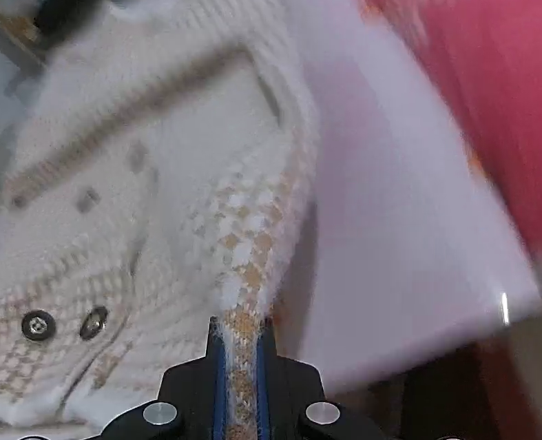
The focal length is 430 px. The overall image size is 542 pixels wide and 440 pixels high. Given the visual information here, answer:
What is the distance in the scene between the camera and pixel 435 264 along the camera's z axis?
0.198 m

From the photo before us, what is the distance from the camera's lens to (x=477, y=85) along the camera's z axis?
234 millimetres

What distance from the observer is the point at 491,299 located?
0.174m

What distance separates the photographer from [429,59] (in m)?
0.275

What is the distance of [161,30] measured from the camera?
1.466 feet

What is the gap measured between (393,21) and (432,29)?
3.9cm

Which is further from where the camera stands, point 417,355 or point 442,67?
point 442,67

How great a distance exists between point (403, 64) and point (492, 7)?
7.7 cm

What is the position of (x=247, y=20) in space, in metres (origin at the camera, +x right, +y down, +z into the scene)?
(-0.019, -0.181, 0.357)

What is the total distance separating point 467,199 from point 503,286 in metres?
0.051

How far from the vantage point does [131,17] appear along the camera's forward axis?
53.2cm

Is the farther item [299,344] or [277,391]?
[299,344]

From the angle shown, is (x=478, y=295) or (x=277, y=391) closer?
(x=277, y=391)

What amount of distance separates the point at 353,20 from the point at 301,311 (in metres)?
0.236

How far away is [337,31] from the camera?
0.315 metres

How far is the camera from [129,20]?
20.69 inches

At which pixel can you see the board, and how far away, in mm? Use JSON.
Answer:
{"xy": [401, 216], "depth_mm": 220}

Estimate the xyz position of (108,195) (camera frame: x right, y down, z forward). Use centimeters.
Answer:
(-13.7, -2.1, 34.2)
